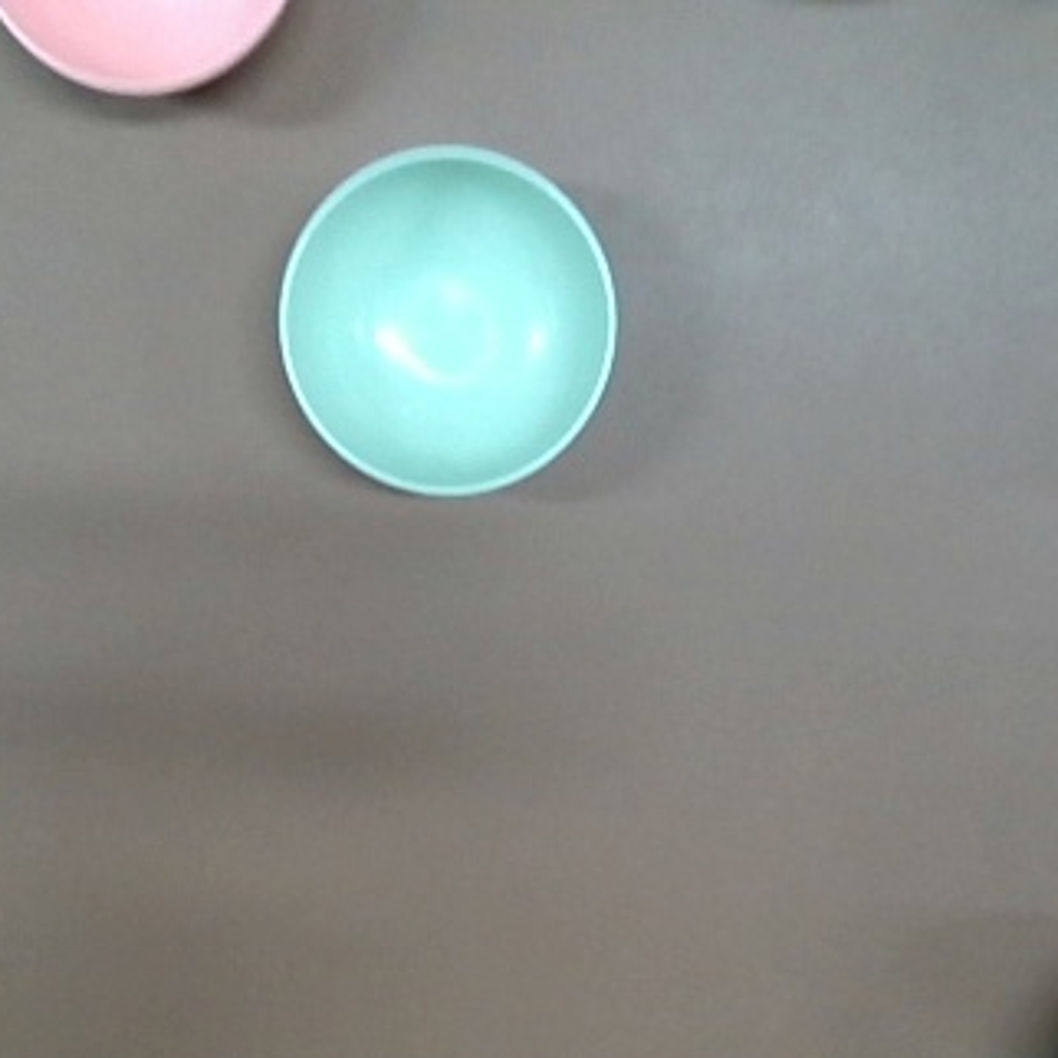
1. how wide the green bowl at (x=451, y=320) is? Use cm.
approximately 14.0 centimetres
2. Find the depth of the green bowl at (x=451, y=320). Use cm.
approximately 55.4 centimetres
